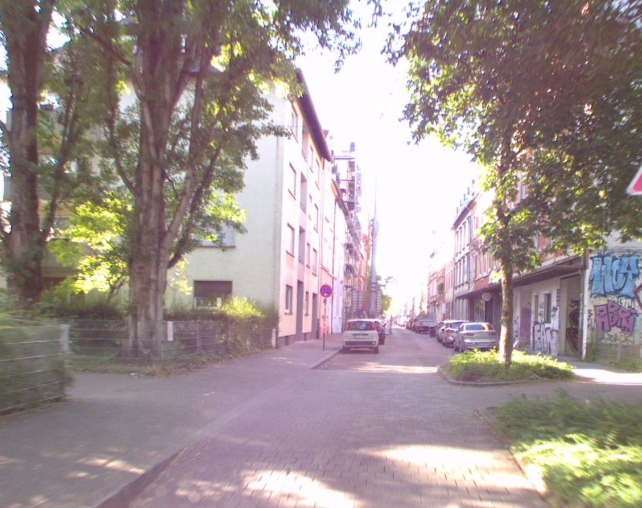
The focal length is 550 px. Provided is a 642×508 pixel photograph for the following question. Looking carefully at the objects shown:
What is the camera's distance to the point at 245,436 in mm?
6267

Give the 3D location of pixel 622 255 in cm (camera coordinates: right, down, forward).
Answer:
(1108, 11, 2021)

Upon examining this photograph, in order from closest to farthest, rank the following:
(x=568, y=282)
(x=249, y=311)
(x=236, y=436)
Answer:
(x=236, y=436) → (x=249, y=311) → (x=568, y=282)

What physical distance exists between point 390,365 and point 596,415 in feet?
38.0

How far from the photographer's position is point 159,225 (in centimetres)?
1379

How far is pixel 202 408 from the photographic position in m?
8.12

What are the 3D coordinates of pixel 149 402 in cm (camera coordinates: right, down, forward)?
(-263, 225, 830)

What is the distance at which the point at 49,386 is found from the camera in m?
7.85

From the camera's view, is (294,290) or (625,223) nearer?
(625,223)

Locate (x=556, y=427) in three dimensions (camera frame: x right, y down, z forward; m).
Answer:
(2.29, 1.67, 5.16)

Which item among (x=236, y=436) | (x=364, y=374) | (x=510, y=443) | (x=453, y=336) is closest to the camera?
(x=510, y=443)

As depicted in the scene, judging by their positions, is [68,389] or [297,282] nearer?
[68,389]

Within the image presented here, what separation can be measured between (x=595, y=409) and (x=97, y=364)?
34.9 ft

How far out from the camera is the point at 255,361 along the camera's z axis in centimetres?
1599

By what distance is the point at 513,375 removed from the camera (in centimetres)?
1267

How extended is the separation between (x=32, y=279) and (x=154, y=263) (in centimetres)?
351

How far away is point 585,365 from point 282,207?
43.8ft

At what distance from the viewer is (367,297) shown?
59.1 meters

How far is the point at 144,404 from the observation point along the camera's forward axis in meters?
8.16

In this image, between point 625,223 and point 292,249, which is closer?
point 625,223

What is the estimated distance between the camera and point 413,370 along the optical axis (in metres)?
15.3

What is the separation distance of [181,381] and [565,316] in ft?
59.4

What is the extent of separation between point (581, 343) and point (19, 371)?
62.7ft
